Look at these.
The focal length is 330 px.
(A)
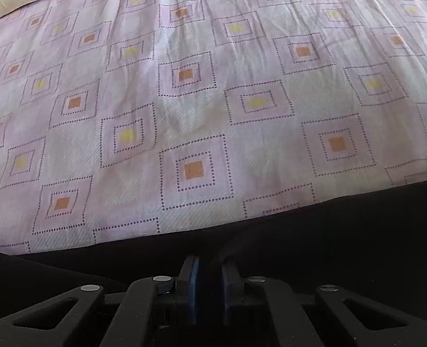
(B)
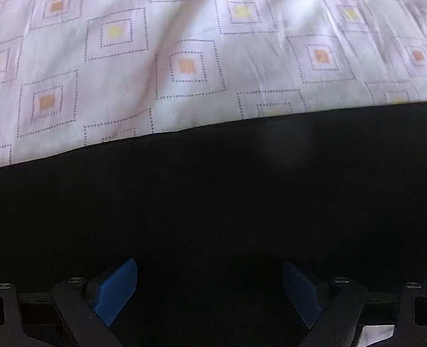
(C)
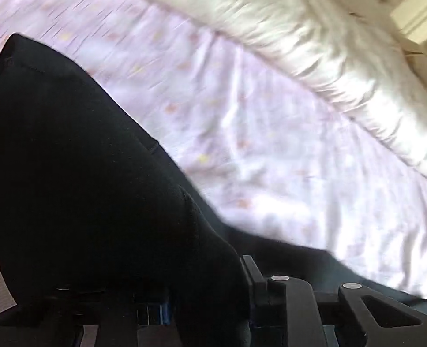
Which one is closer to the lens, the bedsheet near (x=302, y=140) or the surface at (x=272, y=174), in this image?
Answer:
The surface at (x=272, y=174)
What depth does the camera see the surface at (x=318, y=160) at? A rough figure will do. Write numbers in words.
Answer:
Four hundred thirty-two millimetres
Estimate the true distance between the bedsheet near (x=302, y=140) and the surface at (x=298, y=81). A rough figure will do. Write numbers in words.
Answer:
One hundred fifty millimetres
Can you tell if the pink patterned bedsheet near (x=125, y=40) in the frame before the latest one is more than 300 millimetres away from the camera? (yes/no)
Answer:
No
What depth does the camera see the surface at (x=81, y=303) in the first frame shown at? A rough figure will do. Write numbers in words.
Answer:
Eighty-one millimetres
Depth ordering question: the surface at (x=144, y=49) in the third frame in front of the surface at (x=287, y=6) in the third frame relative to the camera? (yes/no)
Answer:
Yes
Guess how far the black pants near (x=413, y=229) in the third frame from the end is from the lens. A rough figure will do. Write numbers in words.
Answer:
One hundred forty-one millimetres
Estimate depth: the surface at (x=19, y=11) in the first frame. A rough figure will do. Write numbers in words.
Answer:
Three hundred twenty-eight millimetres
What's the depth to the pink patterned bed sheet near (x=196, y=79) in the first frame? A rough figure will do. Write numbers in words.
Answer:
Two hundred twenty-two millimetres
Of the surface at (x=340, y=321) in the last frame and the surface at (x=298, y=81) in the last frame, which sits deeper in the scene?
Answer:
The surface at (x=298, y=81) in the last frame
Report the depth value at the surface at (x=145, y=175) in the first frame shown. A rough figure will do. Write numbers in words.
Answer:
One hundred ninety-one millimetres
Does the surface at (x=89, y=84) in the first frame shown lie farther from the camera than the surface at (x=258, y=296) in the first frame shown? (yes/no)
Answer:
Yes
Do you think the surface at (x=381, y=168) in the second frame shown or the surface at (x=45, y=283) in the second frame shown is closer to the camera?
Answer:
The surface at (x=45, y=283) in the second frame shown
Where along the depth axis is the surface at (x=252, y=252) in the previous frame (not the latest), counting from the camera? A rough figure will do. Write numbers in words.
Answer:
One hundred forty-six millimetres
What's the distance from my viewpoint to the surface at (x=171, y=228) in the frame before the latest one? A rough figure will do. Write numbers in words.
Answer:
One hundred forty-eight millimetres
